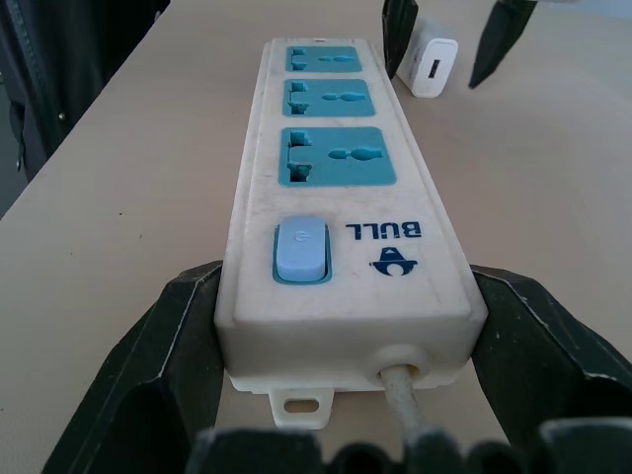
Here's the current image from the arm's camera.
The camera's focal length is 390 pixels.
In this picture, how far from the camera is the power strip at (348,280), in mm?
That's 80 millimeters.
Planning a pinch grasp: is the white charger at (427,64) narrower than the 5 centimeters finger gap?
yes
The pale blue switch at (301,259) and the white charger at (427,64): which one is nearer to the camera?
The pale blue switch, by the look of it.
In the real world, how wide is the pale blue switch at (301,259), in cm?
Looks like 1.0 centimeters.
